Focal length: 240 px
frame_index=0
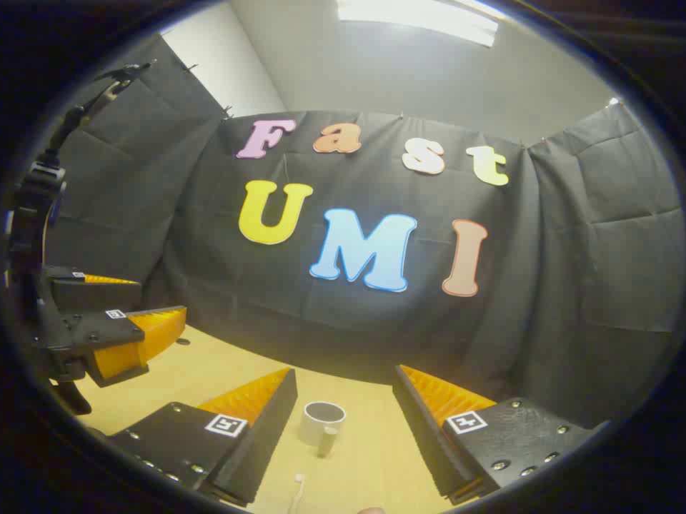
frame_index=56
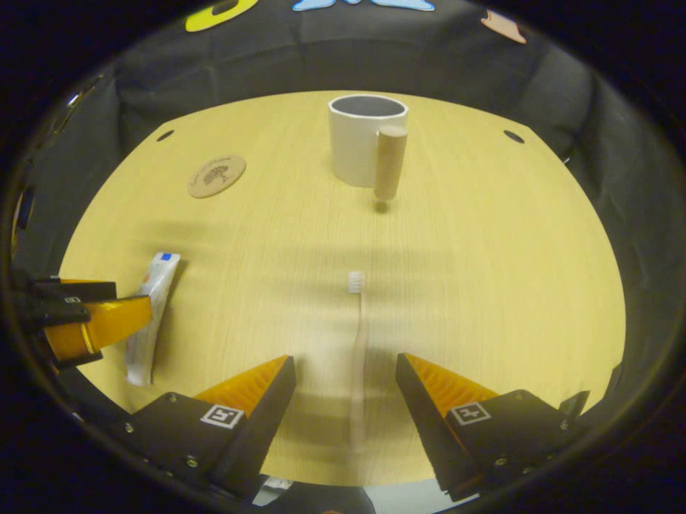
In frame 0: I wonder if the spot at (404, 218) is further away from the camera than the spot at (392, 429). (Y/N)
Y.
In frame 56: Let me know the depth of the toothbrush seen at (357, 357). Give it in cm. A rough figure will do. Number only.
16
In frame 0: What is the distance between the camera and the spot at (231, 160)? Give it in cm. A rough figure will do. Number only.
100
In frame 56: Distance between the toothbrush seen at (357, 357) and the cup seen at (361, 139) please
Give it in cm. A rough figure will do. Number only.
21
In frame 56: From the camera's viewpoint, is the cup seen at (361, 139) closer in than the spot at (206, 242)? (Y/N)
Y.
